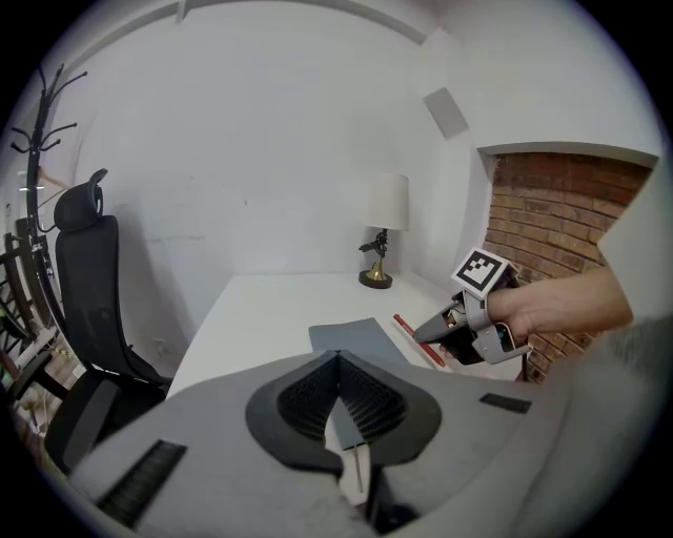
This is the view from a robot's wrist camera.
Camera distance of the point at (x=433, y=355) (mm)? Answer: 240 mm
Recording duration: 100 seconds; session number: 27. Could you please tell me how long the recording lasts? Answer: The recording lasts 100 seconds.
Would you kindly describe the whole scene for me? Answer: A white table stands against a white wall, with a lamp, a flat grey item and a long red object on it. A black office chair and a coat stand are on the left, and a hand holding a gripper with a black-and-white marker reaches in from the right, in front of a brick section of wall. Another gripper's dark jaws are in the foreground.
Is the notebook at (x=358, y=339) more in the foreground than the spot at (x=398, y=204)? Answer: yep
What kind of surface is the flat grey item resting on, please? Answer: A white tabletop
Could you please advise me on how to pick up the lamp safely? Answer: Hold it steadily by its base or stem rather than by the shade, and keep it upright.
